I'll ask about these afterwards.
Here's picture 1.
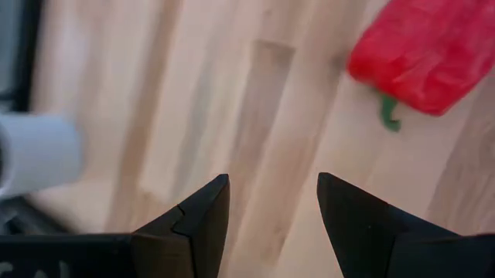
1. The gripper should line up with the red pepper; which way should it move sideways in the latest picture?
right
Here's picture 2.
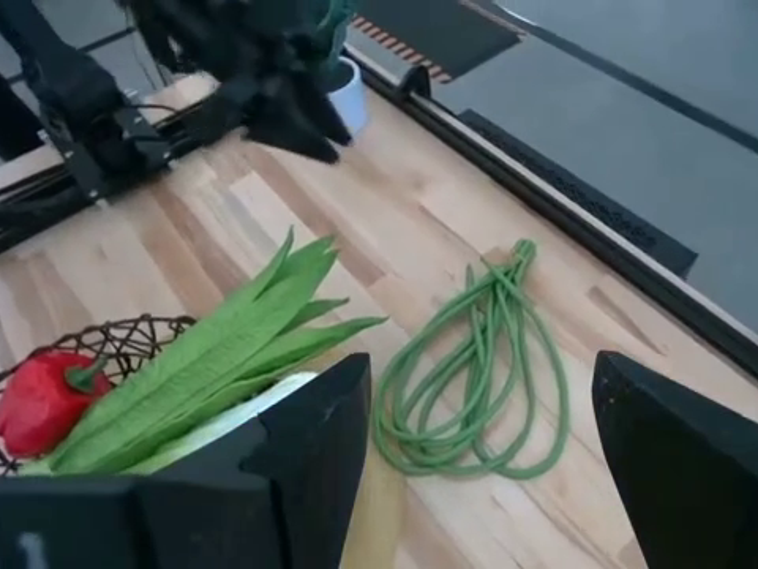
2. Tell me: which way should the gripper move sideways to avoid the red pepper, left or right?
right
